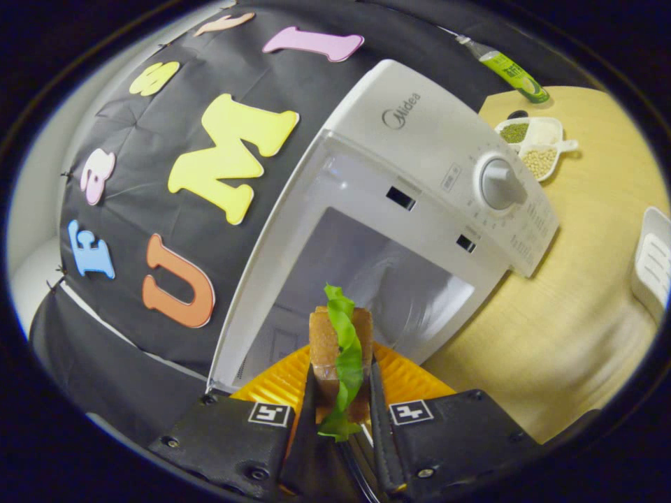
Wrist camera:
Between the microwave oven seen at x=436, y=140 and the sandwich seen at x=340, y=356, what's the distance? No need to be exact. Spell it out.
Fourteen centimetres.

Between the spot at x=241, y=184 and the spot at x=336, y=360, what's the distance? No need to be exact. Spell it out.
Fifty-five centimetres.

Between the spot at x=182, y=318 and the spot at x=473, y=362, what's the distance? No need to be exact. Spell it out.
Eighty-one centimetres.

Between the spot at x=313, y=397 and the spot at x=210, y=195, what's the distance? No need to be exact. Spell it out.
Sixty centimetres.

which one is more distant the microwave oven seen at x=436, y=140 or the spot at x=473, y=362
The spot at x=473, y=362.

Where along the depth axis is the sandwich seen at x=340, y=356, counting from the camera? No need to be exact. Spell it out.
Ten centimetres.

